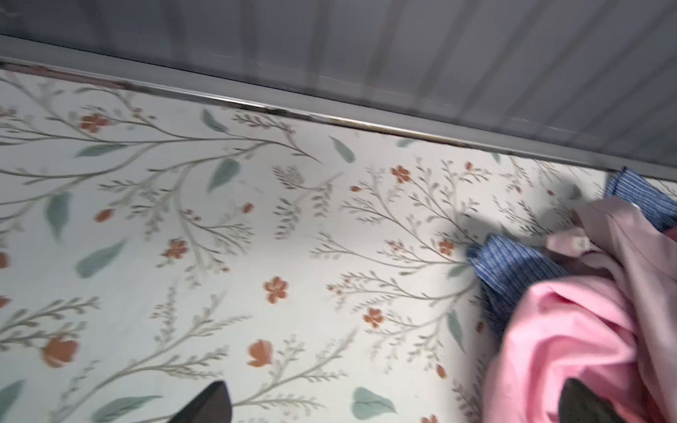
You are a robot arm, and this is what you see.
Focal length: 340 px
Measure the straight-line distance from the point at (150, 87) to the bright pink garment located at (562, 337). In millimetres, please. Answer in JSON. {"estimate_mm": 367}
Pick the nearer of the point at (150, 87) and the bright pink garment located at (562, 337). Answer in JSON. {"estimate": "bright pink garment located at (562, 337)"}
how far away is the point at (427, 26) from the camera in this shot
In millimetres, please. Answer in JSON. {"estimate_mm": 276}
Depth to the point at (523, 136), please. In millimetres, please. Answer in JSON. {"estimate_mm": 391}
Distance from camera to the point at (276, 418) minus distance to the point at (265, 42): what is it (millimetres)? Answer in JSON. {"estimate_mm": -87}
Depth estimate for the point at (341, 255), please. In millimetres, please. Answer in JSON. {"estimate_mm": 269}
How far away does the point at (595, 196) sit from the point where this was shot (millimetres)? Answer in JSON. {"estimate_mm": 351}
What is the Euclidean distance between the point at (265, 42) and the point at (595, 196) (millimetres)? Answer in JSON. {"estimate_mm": 387}
